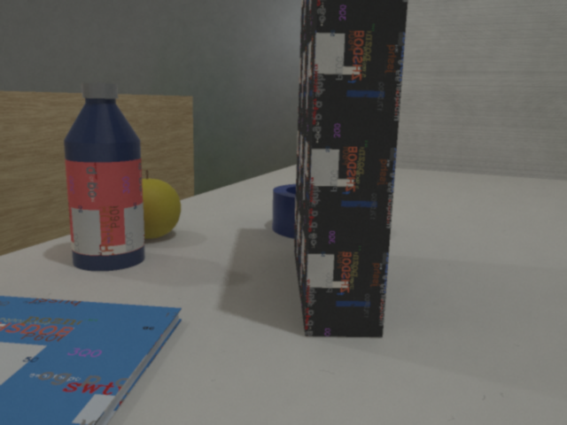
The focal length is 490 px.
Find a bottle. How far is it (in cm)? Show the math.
Pixel: (104, 184)
Endpoints: (99, 83), (108, 270)
Size in the image = sqrt((108 - 99)**2 + (270 - 83)**2) = 187 px
True size ~ 16.4 cm
Distance = focal length * true size / size in the image = 490 * 16.4 / 187 = 43.0 cm
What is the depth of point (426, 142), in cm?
114.8
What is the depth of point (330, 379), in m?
0.280
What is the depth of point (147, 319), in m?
0.329
